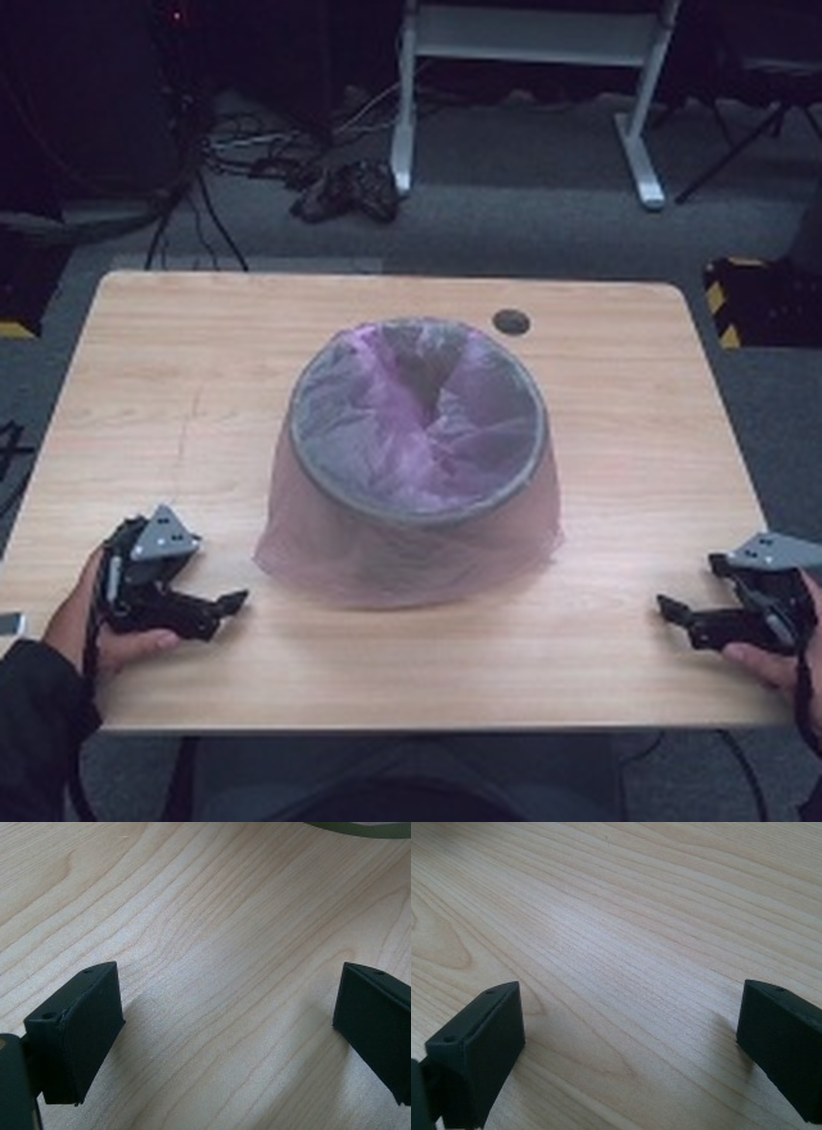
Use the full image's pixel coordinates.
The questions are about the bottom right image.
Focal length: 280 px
Between the pale wooden worktop near (626, 918) and the surface at (496, 1011), how far is it?
roughly 0.077m

Between the surface at (589, 926) and the surface at (559, 1101), how far is it?
roughly 0.073m

Between the surface at (529, 926) and the surface at (427, 954), how far is it?
roughly 0.045m

Between the surface at (579, 1113) and the surface at (656, 849), how far is it?
roughly 0.136m

How far does the camera sit from the surface at (656, 849)?
roughly 0.154m

